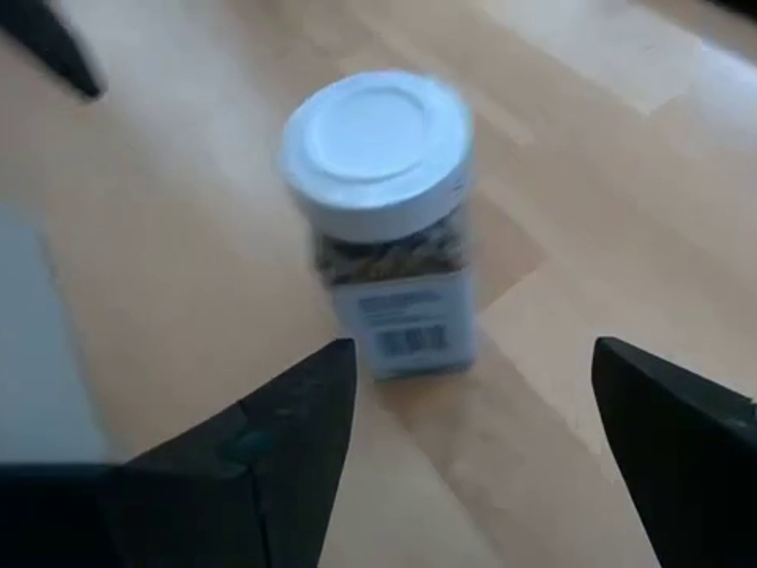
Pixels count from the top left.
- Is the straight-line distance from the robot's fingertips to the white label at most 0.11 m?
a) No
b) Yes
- b) Yes
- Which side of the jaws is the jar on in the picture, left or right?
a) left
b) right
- a) left
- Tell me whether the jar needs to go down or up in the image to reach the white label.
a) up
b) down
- b) down
